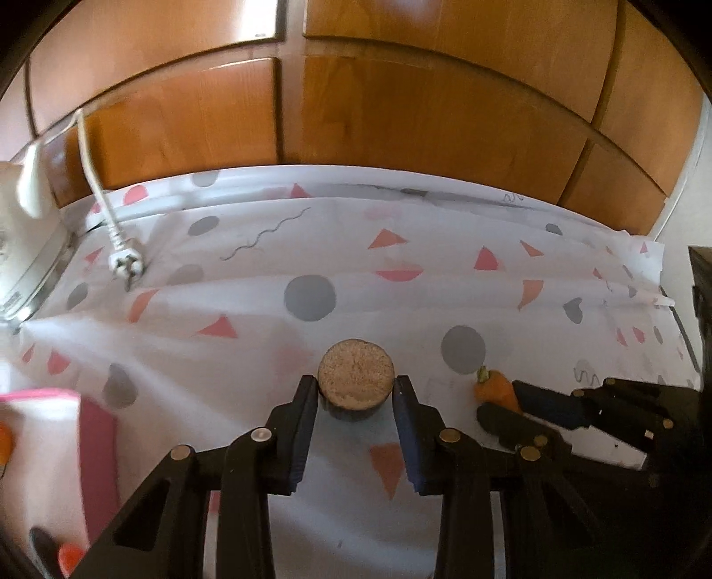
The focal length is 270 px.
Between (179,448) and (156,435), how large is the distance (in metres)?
0.067

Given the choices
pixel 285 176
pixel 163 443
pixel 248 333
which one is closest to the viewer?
pixel 163 443

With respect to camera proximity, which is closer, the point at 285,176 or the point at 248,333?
the point at 248,333

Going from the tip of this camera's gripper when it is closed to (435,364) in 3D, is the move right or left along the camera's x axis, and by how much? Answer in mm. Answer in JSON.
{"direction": "right", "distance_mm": 50}

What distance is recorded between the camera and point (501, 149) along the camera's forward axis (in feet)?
0.808

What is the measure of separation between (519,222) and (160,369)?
1.204 ft

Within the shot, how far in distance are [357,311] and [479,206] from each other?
21.5cm

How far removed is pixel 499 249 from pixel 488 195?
0.083m

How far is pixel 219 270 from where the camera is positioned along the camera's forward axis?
18.3cm

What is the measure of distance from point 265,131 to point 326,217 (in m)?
0.120

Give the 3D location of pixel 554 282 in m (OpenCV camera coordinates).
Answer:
(0.169, -0.023, 0.184)

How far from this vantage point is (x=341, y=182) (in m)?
0.255

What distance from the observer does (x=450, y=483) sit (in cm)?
6.1

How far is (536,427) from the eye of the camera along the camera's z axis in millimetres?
100

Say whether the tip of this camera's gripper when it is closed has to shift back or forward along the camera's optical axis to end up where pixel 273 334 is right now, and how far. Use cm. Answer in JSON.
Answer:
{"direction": "forward", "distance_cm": 2.2}

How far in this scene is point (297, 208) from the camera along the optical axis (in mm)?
228

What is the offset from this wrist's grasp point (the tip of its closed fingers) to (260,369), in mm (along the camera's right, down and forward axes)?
(-50, -3, 8)

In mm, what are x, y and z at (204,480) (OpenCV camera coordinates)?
(-46, 52, 62)

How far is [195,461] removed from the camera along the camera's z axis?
0.065 m

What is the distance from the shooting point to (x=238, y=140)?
8.80 inches

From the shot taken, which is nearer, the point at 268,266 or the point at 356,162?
the point at 268,266

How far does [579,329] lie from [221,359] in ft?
0.932

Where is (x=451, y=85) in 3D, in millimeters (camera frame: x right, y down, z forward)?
(98, -225, 192)

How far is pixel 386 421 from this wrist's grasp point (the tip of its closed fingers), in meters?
0.029

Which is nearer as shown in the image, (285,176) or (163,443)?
(163,443)

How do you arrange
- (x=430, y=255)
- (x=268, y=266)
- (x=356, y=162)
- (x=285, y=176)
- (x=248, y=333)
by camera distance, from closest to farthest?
(x=248, y=333)
(x=268, y=266)
(x=430, y=255)
(x=285, y=176)
(x=356, y=162)

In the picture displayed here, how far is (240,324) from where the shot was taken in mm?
151
